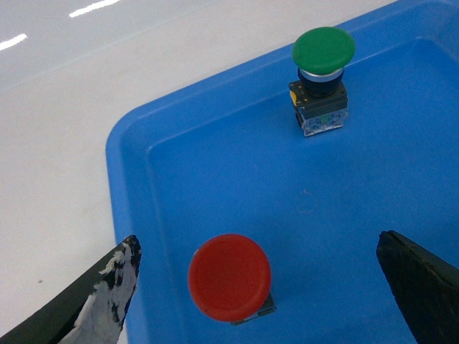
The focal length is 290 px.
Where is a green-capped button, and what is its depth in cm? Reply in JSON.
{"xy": [324, 49], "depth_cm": 17.7}
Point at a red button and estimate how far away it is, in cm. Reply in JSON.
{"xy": [230, 271], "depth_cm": 12.7}
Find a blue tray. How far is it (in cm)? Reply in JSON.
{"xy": [214, 159], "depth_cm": 24.7}
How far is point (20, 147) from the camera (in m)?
0.309
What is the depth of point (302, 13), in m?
0.314
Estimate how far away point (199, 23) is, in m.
0.346
